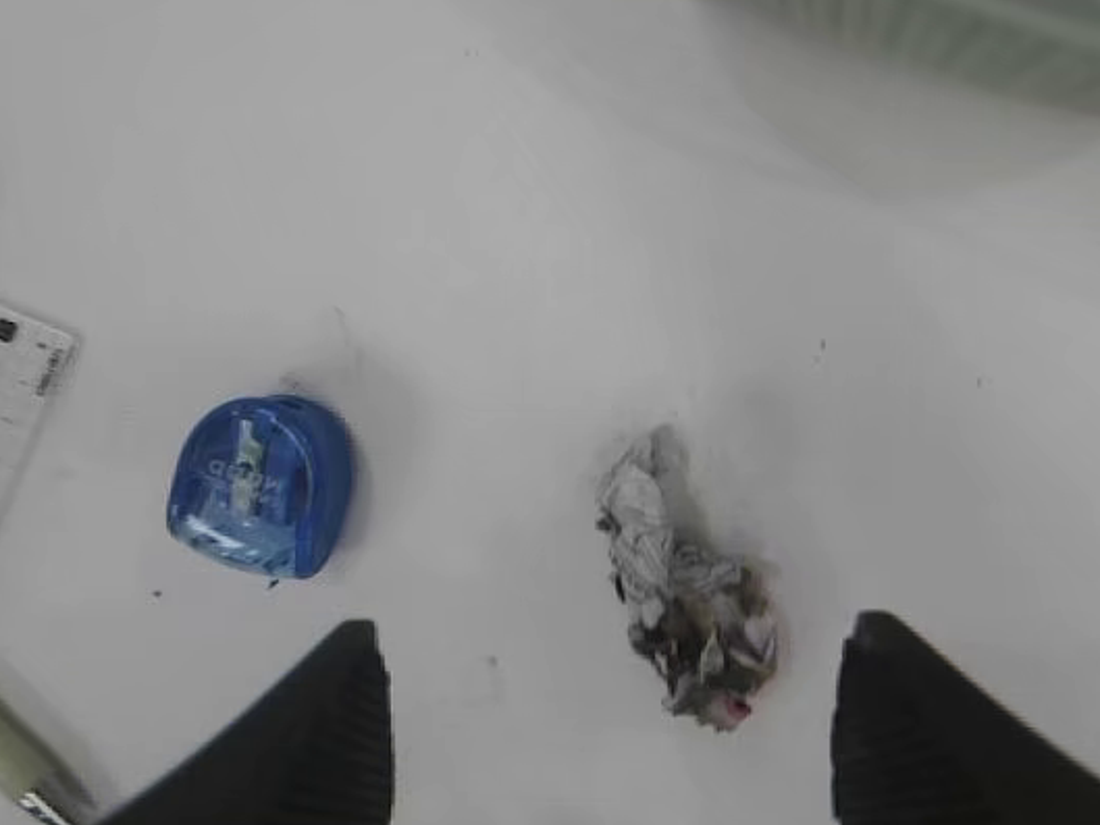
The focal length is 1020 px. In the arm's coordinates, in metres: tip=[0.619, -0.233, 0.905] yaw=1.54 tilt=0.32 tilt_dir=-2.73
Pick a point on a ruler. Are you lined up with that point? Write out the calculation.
Ruler: pixel (9, 356)
Going straight down, the gripper lands at: (659, 497)
Gap right in the picture ≈ -0.164 m
Gap up in the picture ≈ 0.026 m
Picture right, in the arm's axes = (cos(yaw), sin(yaw)) = (cos(1.54), sin(1.54)) = (0.031, 1.000)
Picture up, in the arm's axes = (-sin(yaw), cos(yaw)) = (-1.000, 0.031)
Move = gap right × picture right + gap up × picture up = -0.164 × (0.031, 1.000) + 0.026 × (-1.000, 0.031) = (-0.031, -0.163) m
Target = tip + move = (0.619, -0.233) + (-0.031, -0.163) = (0.588, -0.396) m
Length of the move = √((-0.031)² + (-0.163)²) = 0.166 m
Lined up (within 0.02 m)? 0.166 ≥ 0.02, so no
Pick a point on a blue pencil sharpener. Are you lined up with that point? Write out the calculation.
Blue pencil sharpener: pixel (263, 483)
Going straight down, the gripper lands at: (659, 497)
Gap right in the picture ≈ -0.089 m
Gap up in the picture ≈ -0.001 m
Picture right, in the arm's axes = (cos(yaw), sin(yaw)) = (cos(1.54), sin(1.54)) = (0.031, 1.000)
Picture up, in the arm's axes = (-sin(yaw), cos(yaw)) = (-1.000, 0.031)
Move = gap right × picture right + gap up × picture up = -0.089 × (0.031, 1.000) + (-0.001) × (-1.000, 0.031) = (-0.002, -0.089) m
Target = tip + move = (0.619, -0.233) + (-0.002, -0.089) = (0.617, -0.322) m
Length of the move = √((-0.002)² + (-0.089)²) = 0.089 m
Lined up (within 0.02 m)? 0.089 ≥ 0.02, so no
